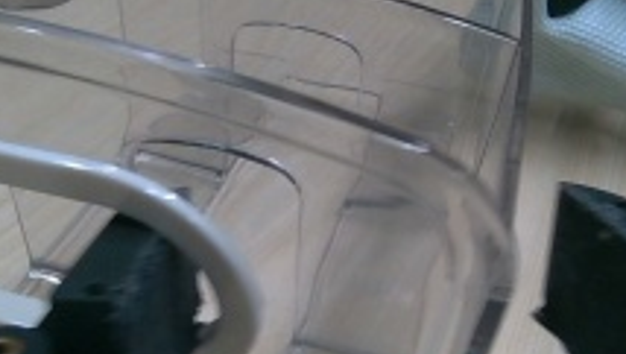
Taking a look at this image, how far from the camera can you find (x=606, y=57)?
28.8cm

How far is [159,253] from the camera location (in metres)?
0.078

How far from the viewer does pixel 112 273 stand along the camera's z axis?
71 millimetres

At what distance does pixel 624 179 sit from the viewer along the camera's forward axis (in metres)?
0.314

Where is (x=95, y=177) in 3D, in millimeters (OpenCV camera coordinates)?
(-28, 0, 83)

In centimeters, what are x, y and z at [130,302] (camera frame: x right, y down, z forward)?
(-1.9, 1.3, 6.7)

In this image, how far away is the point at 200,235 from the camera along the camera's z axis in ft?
0.269

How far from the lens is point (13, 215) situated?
0.266 meters

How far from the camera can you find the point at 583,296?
0.089 m

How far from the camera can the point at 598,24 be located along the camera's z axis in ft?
0.931

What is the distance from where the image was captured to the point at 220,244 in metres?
0.083

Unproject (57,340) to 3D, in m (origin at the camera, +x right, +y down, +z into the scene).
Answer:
(-0.027, 0.017, 0.067)
